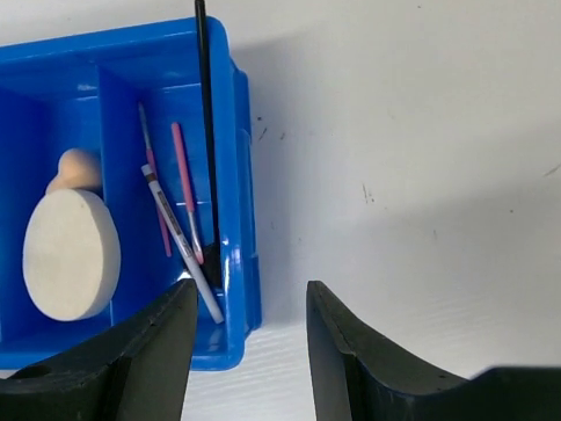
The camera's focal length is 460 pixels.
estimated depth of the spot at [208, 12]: 342 millimeters.
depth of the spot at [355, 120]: 325 millimeters.
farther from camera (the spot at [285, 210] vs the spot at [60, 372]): The spot at [285, 210].
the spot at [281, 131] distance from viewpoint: 333 millimeters.
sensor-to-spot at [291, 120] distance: 332 millimeters.
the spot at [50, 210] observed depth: 297 millimeters.
